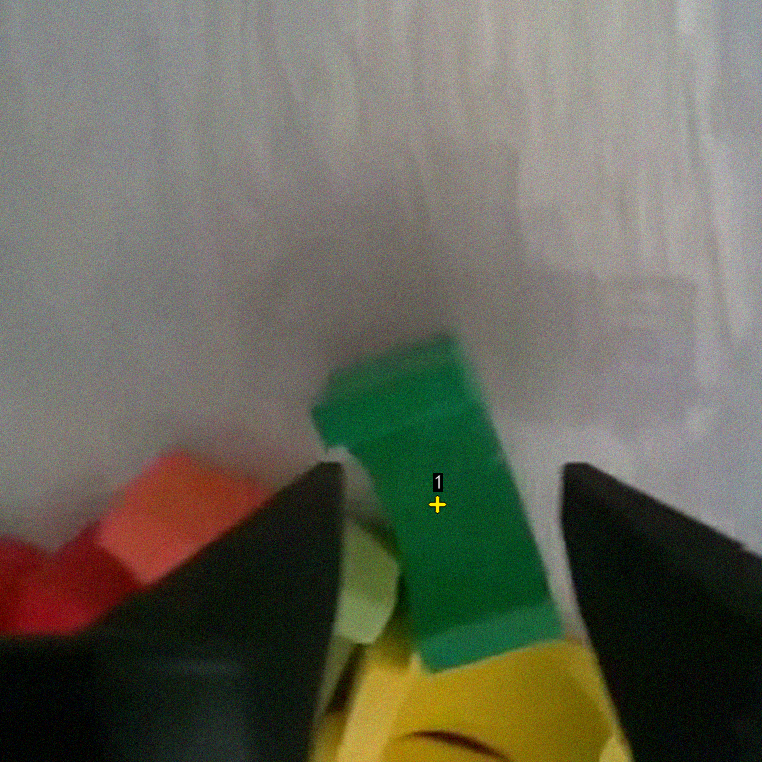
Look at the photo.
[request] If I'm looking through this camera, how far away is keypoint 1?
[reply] 12.9 cm
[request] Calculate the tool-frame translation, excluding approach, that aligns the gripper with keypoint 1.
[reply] Left: 0.3 cm and down: 1.1 cm
